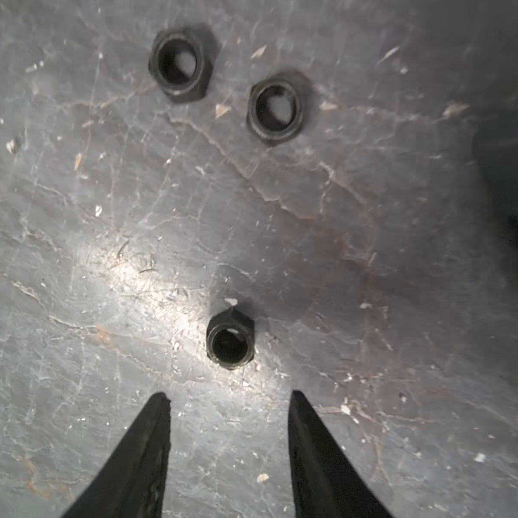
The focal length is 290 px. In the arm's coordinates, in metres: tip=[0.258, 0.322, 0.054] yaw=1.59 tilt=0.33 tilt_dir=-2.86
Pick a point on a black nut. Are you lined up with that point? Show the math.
Black nut: at (232, 349)
Where the gripper would land: (237, 367)
Error right in the picture ≈ -0.003 m
Error up in the picture ≈ 0.006 m
Picture right, in the arm's axes = (cos(yaw), sin(yaw)) = (cos(1.59), sin(1.59)) = (-0.019, 1.000)
Picture up, in the arm's axes = (-sin(yaw), cos(yaw)) = (-1.000, -0.019)
Move = error right × picture right + error up × picture up = -0.003 × (-0.019, 1.000) + 0.006 × (-1.000, -0.019) = (-0.006, -0.003) m
New position = tip + move = (0.258, 0.322) + (-0.006, -0.003) = (0.252, 0.319) m
Length of the move = √((-0.006)² + (-0.003)²) = 0.007 m
Lined up (within 0.02 m)? 0.007 < 0.02, so yes
